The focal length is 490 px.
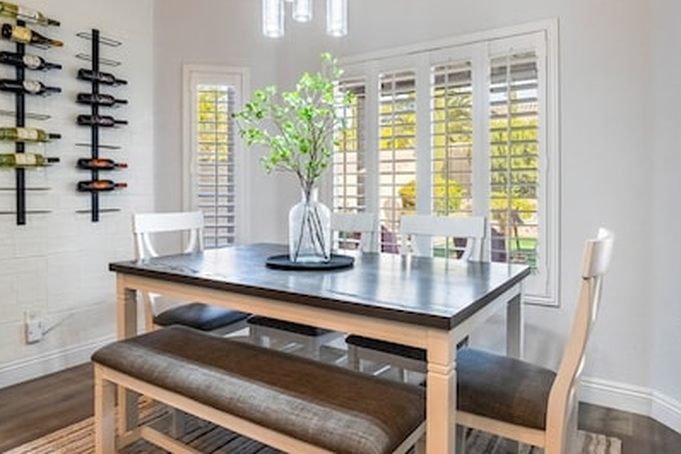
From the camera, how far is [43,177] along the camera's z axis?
306 cm

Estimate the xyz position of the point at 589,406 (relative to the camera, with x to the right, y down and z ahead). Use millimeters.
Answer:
(1343, 955, 2651)

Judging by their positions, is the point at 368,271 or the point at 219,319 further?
the point at 219,319

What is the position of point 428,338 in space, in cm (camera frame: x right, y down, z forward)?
(25, 30, 138)

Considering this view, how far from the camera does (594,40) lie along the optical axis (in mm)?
2513

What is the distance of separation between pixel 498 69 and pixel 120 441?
106 inches

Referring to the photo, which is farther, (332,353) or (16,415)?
(332,353)

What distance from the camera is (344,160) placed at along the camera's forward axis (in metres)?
3.50

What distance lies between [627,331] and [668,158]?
3.05 ft

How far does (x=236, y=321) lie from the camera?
8.47ft

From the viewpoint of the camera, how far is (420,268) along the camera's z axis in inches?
82.3

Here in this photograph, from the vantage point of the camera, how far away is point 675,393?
2.38 meters

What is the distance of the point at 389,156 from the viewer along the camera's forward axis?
3.28 m

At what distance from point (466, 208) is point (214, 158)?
1994 millimetres

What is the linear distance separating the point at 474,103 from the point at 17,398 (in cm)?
307

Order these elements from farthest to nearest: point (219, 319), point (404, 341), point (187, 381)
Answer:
point (219, 319) → point (187, 381) → point (404, 341)

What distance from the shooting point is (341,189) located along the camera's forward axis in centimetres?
355

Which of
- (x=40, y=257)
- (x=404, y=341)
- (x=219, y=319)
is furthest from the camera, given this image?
(x=40, y=257)

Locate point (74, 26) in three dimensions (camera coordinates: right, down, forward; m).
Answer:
(-1.71, -1.30, 3.14)

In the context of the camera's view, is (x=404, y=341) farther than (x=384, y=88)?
No

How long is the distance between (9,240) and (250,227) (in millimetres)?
1559

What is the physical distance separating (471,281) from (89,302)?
2.68 m

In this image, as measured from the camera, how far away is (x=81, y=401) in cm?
279
